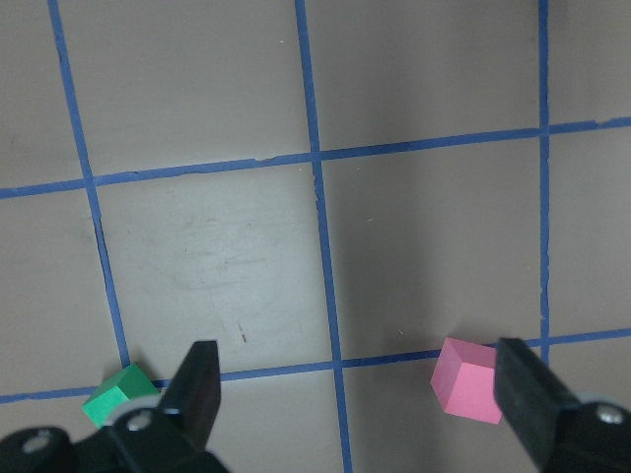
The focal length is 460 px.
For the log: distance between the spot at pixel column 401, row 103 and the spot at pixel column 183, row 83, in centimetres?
About 21.9 cm, straight-line.
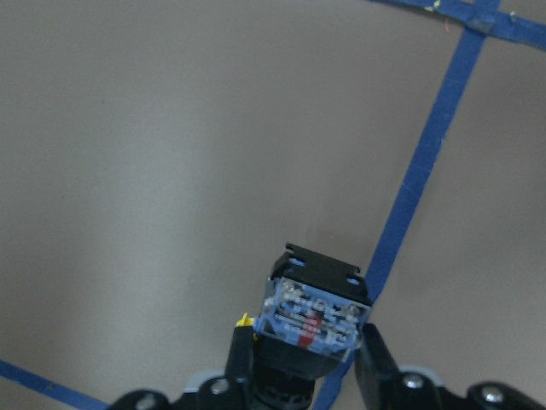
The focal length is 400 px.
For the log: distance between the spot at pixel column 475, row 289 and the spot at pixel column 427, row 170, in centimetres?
About 5.9 cm, straight-line.
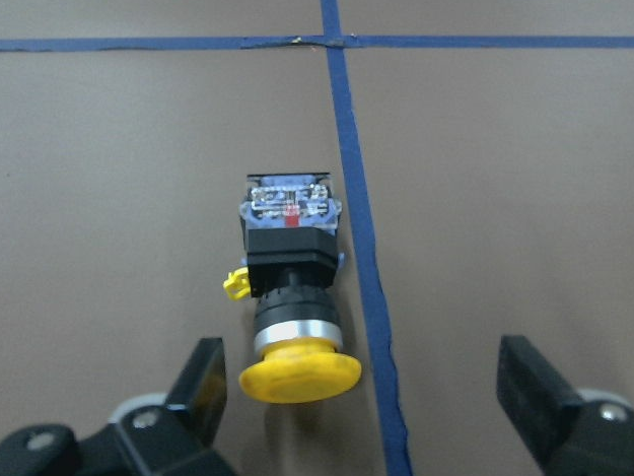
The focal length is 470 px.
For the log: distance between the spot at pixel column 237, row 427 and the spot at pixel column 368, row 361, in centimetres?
About 5.2 cm, straight-line.
